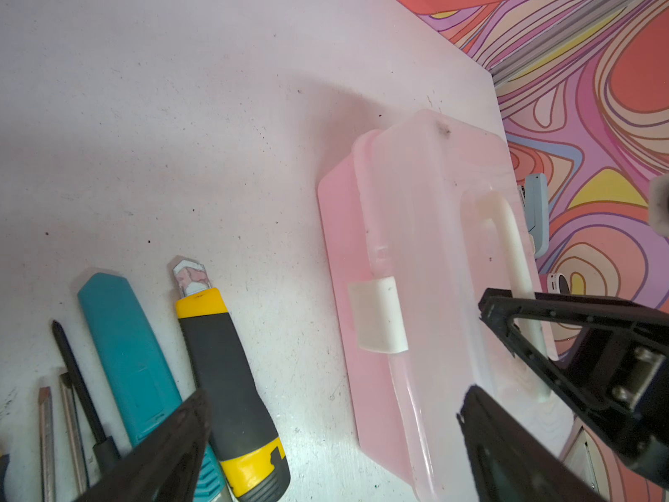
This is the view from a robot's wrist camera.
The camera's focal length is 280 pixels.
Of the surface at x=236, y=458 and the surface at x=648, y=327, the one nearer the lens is the surface at x=648, y=327.
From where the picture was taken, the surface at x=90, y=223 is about 17.0 cm away.
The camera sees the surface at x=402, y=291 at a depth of 19.1 cm.
